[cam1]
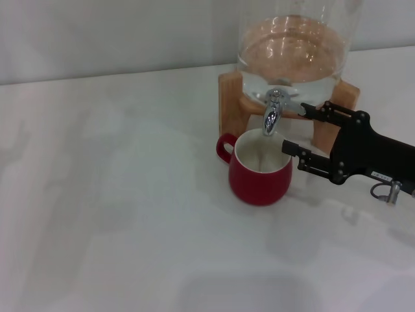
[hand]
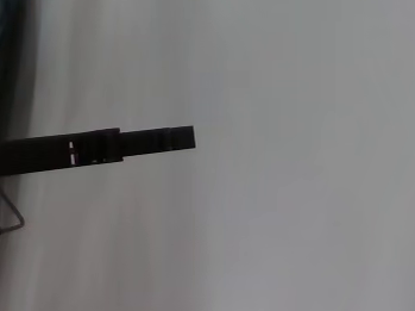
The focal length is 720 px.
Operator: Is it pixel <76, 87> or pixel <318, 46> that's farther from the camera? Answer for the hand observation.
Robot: pixel <76, 87>
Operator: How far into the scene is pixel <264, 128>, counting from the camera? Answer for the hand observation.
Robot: 58.9 centimeters
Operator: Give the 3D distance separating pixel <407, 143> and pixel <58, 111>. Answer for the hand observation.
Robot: 57.6 centimeters
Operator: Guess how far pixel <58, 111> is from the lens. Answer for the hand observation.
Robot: 93.8 centimeters
